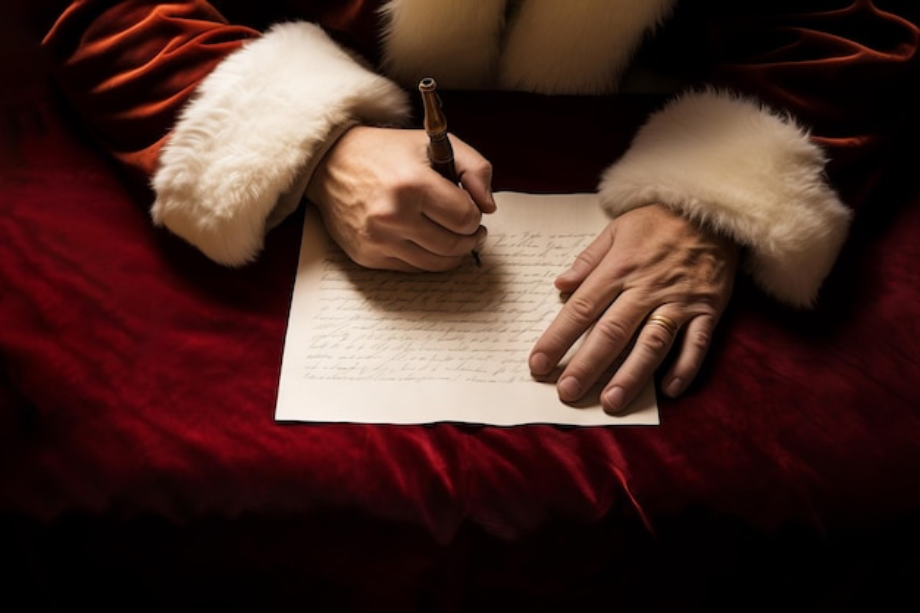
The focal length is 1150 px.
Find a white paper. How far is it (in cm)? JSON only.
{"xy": [440, 328], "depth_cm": 72.2}
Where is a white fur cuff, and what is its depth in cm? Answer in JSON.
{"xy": [260, 137], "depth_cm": 72.6}
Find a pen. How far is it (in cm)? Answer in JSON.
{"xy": [438, 137], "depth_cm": 68.6}
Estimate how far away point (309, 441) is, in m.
0.685
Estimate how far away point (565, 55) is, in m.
0.782
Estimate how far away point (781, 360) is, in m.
0.709
